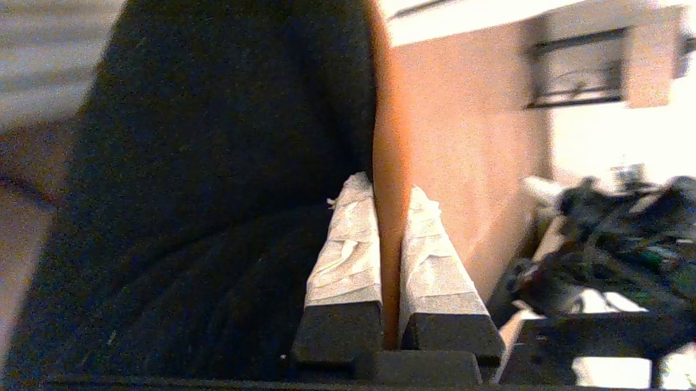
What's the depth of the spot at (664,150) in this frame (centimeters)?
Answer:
184.3 centimeters.
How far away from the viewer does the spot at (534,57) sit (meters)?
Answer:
1.970 meters.
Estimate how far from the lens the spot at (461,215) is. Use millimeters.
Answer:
1398 millimeters.
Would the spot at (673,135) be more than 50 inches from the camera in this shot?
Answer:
Yep.
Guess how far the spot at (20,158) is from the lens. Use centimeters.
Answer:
43.7 centimeters.
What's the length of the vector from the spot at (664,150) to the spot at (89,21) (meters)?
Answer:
2.444 meters.
